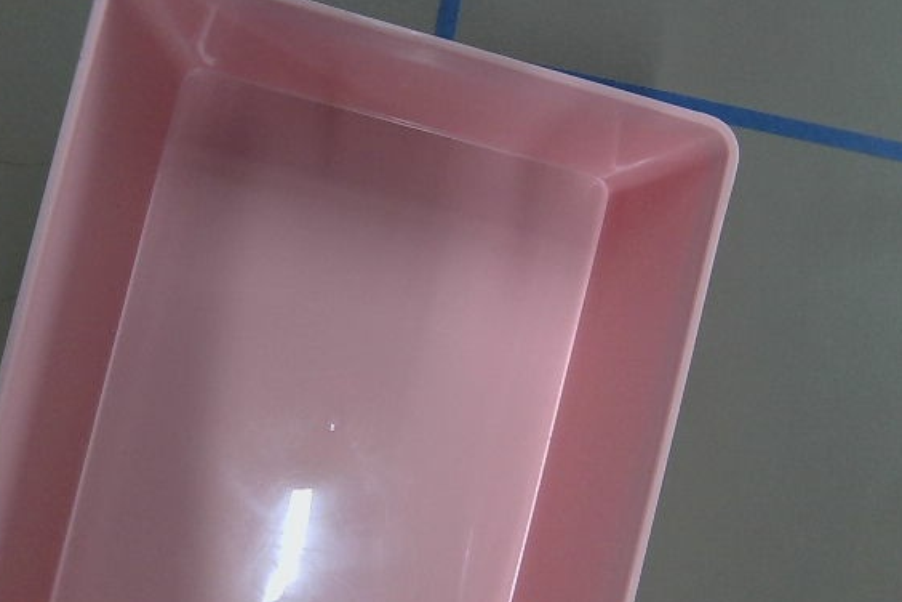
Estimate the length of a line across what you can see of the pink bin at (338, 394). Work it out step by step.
True size ≈ 24.5 cm
Edges: (17, 309), (662, 465)
Size in the image = √((662 - 17)² + (465 - 309)²) = 664 px
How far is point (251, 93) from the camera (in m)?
0.365
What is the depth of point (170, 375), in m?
0.363
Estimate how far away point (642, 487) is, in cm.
29.4
